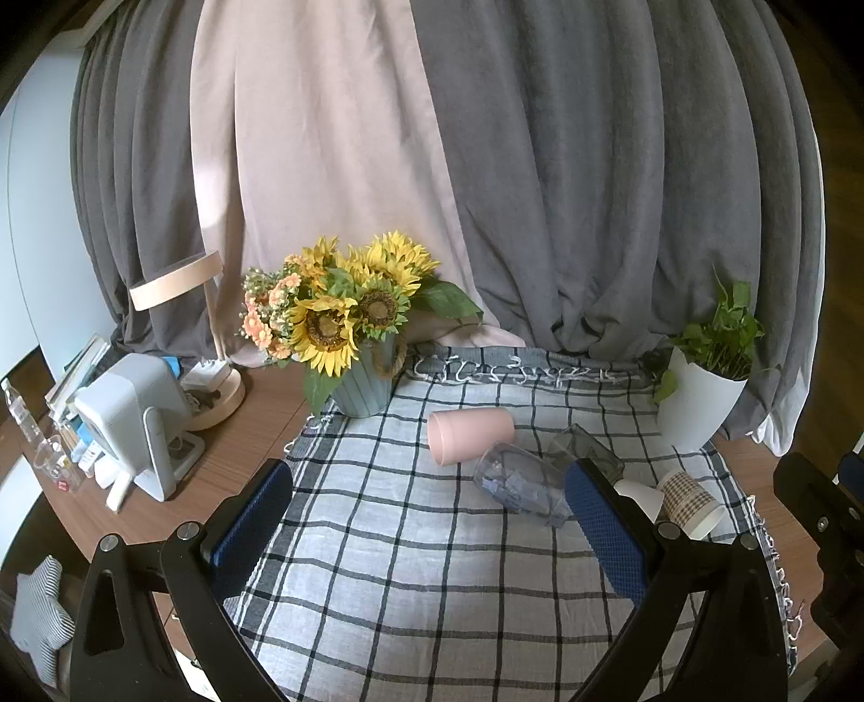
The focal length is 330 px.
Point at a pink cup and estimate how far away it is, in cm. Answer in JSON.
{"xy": [460, 434], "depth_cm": 40.6}
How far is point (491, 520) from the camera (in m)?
0.362
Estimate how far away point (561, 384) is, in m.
0.566
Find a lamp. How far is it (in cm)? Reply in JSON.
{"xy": [214, 376], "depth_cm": 54.5}
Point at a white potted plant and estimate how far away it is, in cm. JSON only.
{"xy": [703, 381], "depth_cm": 34.3}
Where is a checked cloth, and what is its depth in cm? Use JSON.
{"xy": [394, 581], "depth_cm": 30.0}
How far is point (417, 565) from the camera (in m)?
0.316
